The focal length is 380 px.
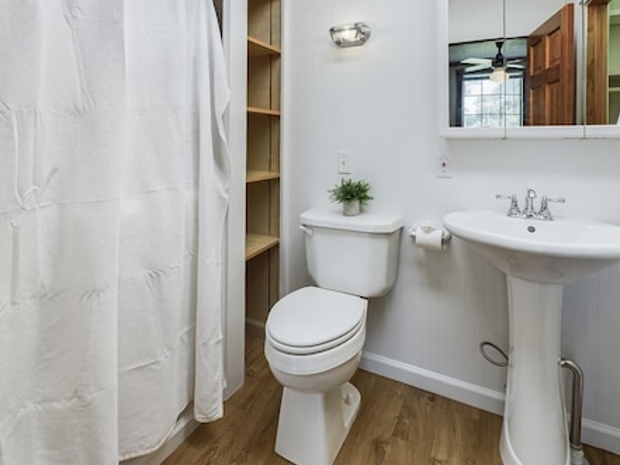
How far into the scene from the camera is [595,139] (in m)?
1.44

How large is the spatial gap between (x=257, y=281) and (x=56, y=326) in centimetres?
133

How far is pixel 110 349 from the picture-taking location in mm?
1098

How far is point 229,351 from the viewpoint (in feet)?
5.81

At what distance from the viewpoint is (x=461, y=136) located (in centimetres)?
161

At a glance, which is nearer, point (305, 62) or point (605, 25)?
point (605, 25)

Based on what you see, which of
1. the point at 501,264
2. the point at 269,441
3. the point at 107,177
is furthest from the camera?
the point at 269,441

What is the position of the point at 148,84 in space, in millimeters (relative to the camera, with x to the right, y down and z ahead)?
(-527, -483, 1169)

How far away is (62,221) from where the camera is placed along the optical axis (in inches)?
39.2

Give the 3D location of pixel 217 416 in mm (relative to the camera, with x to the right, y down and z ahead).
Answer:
(-360, 694, 1505)

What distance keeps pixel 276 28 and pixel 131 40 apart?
1.07 m

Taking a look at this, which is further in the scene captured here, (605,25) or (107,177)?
(605,25)

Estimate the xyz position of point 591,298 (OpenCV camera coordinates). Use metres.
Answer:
(1.08, 0.24, 1.55)

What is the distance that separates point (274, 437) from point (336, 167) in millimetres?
1243

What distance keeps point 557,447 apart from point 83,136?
1.80 meters

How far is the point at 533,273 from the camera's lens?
125 centimetres

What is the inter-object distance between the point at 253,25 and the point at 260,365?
1868mm

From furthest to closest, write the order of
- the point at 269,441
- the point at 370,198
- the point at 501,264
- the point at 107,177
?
the point at 370,198 > the point at 269,441 > the point at 501,264 > the point at 107,177

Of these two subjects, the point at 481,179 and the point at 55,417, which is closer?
the point at 55,417

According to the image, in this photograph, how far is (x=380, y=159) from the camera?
1850 millimetres

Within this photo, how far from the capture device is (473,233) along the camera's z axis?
50.1 inches

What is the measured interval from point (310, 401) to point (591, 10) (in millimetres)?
1764

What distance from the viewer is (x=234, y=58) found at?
1559 mm
